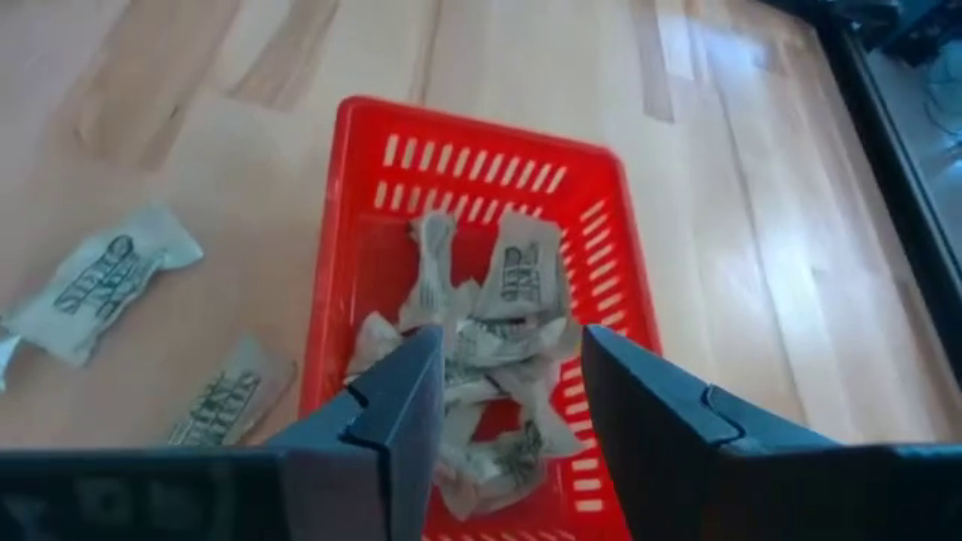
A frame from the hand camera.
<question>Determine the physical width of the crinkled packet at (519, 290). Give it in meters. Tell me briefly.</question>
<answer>Just about 0.029 metres.</answer>
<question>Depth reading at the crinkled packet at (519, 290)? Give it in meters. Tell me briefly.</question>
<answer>0.197 metres from the camera.</answer>
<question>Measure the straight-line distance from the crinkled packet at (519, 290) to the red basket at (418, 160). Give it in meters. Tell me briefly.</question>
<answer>roughly 0.065 metres</answer>
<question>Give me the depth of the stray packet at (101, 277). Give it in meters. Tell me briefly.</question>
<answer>Approximately 0.162 metres.</answer>
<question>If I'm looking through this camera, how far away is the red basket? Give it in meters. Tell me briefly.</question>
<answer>0.191 metres.</answer>
